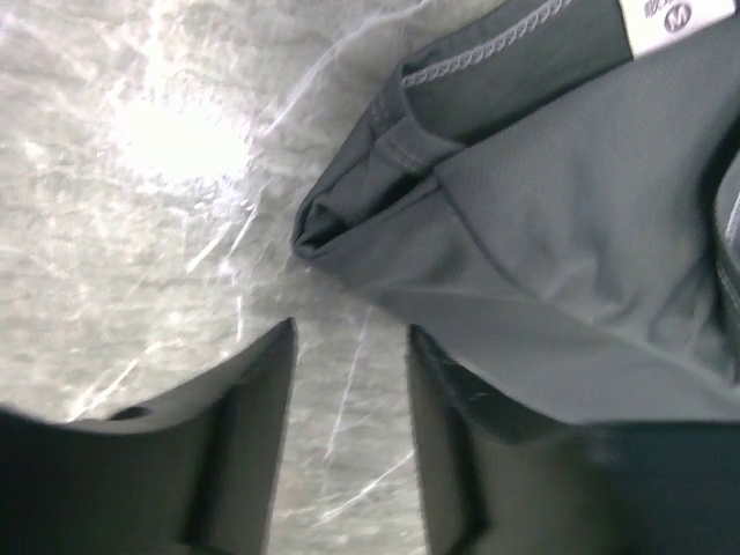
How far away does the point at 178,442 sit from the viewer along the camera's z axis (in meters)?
0.062

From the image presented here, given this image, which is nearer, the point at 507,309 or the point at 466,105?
the point at 466,105

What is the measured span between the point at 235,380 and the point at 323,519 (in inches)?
7.13

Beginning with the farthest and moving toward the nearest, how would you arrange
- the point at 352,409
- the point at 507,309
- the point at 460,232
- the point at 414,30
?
the point at 352,409
the point at 507,309
the point at 460,232
the point at 414,30

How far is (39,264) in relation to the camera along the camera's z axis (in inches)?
5.97

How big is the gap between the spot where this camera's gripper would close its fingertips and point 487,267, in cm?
5.1

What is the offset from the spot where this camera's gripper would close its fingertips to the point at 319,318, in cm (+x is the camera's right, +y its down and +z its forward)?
(-1.3, -0.3, 2.3)

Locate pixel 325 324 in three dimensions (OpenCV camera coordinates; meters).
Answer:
(-0.016, 0.017, 0.174)

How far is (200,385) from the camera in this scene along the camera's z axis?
0.092m

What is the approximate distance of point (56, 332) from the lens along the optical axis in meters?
0.166

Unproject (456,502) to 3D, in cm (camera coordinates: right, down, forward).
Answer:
(1.4, 3.6, 7.2)

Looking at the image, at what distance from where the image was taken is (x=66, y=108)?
0.418 feet

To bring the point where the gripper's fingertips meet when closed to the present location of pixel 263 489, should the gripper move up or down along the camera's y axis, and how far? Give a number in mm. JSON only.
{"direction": "down", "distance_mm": 34}

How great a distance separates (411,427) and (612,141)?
0.464 ft

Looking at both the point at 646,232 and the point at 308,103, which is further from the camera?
the point at 646,232

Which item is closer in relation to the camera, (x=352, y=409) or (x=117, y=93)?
(x=117, y=93)

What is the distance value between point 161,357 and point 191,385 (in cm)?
9.6

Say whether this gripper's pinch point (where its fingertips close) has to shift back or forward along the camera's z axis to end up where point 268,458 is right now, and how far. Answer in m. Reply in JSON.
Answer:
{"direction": "back", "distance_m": 0.033}

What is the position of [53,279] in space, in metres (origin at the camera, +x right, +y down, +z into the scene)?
(-0.109, 0.000, 0.155)

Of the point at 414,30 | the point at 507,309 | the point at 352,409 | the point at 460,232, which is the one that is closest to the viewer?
the point at 414,30

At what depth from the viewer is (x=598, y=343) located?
17.8cm

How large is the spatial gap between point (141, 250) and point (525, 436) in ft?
0.447

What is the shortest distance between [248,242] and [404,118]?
6.5cm

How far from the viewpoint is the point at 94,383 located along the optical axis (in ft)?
0.591

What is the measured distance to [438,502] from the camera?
0.295 feet

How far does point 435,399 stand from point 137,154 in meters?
0.113

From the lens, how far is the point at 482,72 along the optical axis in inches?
5.16
